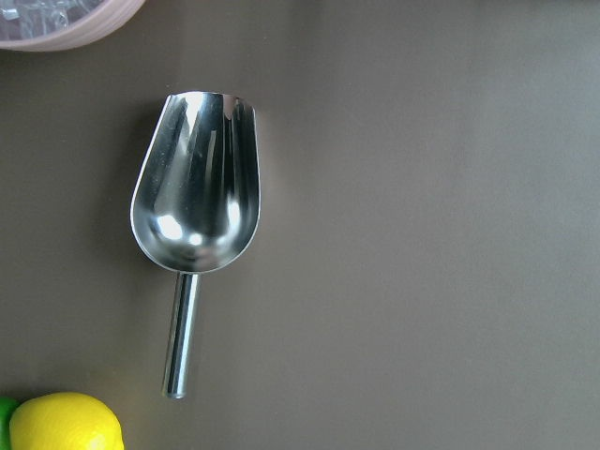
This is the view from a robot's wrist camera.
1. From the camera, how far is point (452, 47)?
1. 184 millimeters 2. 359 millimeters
2
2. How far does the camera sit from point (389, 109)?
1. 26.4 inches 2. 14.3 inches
2
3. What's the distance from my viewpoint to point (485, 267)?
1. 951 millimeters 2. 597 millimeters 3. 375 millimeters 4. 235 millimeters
3
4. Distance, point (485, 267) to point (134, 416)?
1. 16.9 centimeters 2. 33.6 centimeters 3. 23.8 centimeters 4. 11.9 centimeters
2
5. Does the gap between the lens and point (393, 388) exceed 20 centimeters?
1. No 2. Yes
2
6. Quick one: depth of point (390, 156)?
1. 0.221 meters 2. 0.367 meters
2
